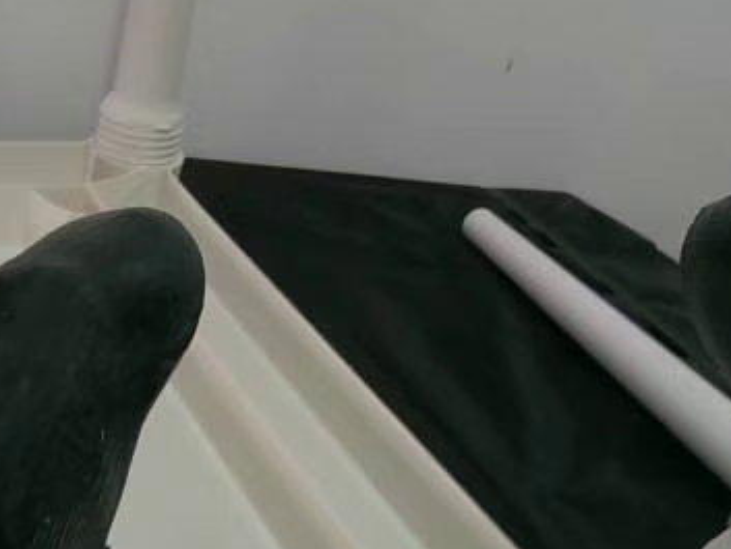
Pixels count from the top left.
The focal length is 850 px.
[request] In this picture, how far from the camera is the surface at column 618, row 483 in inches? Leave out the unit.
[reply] 15.3
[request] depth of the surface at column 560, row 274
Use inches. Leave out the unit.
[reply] 20.3
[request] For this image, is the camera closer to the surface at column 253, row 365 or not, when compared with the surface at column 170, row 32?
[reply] yes
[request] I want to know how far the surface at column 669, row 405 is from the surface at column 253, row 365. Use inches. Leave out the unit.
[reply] 8.5
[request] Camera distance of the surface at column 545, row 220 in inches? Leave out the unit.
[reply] 26.3
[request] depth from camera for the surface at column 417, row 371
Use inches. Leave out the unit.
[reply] 16.5
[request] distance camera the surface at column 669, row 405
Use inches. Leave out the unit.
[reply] 17.2
